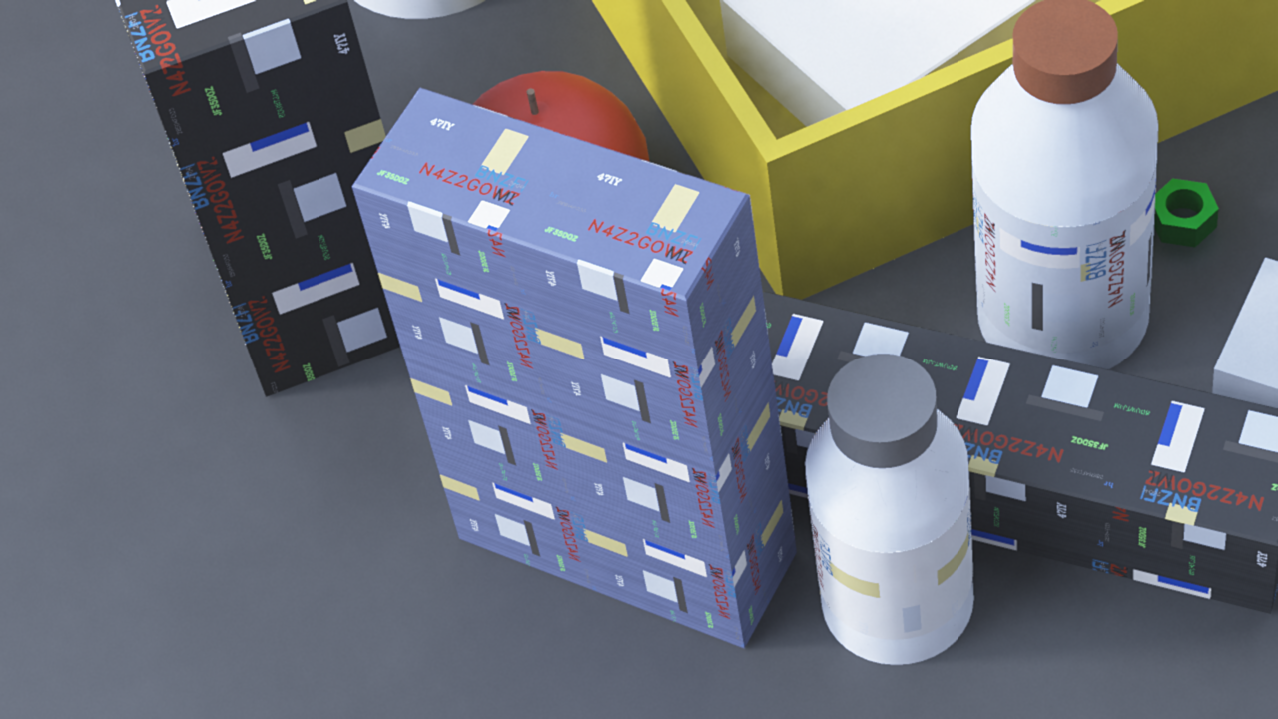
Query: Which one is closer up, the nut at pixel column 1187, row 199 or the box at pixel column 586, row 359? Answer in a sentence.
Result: The box is closer to the camera.
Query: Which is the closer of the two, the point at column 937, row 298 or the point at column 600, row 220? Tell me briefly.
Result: Going with the point at column 600, row 220.
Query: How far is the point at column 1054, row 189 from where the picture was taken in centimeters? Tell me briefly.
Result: Depth: 86.5 cm.
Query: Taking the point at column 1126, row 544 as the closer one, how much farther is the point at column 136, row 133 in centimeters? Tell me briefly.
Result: Approximately 16.7 cm.
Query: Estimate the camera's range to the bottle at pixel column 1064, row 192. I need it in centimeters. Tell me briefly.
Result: Somewhere near 86.5 cm.
